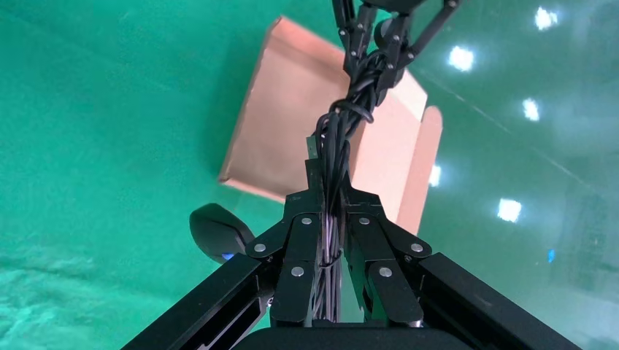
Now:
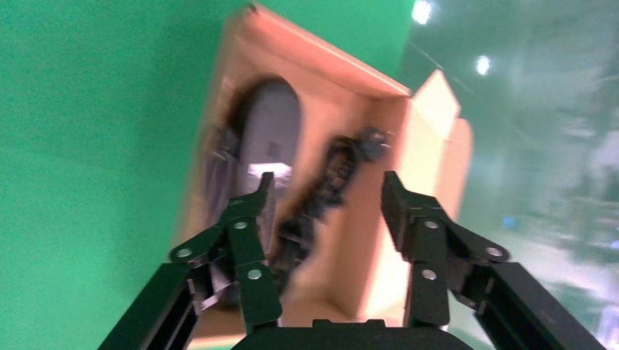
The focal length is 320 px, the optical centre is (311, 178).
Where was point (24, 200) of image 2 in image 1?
[148, 86]
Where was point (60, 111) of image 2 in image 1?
[167, 46]
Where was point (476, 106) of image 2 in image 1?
[434, 82]
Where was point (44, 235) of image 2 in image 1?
[154, 105]
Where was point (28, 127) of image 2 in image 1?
[153, 52]
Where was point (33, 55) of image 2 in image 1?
[159, 19]
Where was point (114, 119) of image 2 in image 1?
[191, 54]
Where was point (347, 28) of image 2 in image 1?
[326, 19]
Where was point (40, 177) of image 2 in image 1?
[155, 76]
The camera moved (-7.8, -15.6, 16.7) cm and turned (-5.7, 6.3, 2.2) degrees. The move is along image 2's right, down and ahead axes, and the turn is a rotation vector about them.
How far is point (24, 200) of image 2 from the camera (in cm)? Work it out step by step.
Match in image 1: (148, 86)
Lens distortion: small
Without the rotation = (148, 86) rotated by (5.7, -6.3, -2.2) degrees = (89, 51)
Parallax in y = 51 − 200 = -149 px
Pixels from centre = 51 − 178 = -127 px
Depth = (focal length × move down − pixels from centre × move ahead) ÷ parallax = (320 × (-15.6) − (-127) × 16.7) ÷ (-149) = (-4992 − (-2120.9)) ÷ (-149) = -2871.1 ÷ (-149) = 19.3 cm
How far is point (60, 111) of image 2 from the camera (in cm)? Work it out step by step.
Match in image 1: (167, 46)
Lens distortion: small
Without the rotation = (167, 46) rotated by (5.7, -6.3, -2.2) degrees = (107, 4)
Parallax in y = 4 − 111 = -107 px
Pixels from centre = 4 − 178 = -174 px
Depth = (focal length × move down − pixels from centre × move ahead) ÷ parallax = (320 × (-15.6) − (-174) × 16.7) ÷ (-107) = (-4992 − (-2905.8)) ÷ (-107) = -2086.2 ÷ (-107) = 19.5 cm
